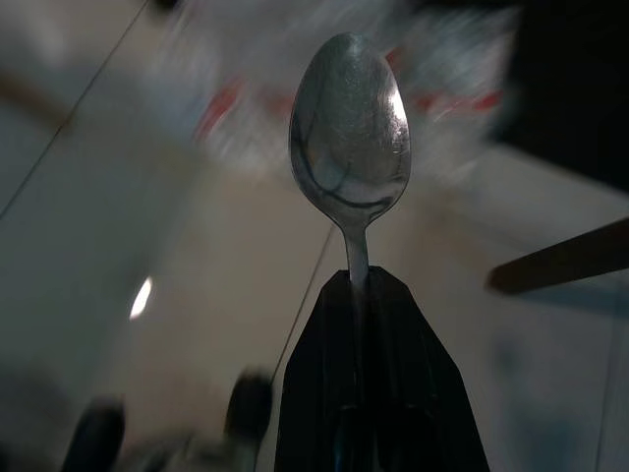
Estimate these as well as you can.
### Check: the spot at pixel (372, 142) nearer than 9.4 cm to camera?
No

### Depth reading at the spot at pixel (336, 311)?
About 8.2 cm

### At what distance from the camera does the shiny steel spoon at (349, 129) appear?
About 11.9 cm

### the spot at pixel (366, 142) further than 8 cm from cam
Yes

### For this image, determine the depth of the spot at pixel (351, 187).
About 11.8 cm

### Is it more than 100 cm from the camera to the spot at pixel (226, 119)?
No

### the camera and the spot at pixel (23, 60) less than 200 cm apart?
Yes

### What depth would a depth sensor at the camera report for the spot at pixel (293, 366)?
About 7.1 cm

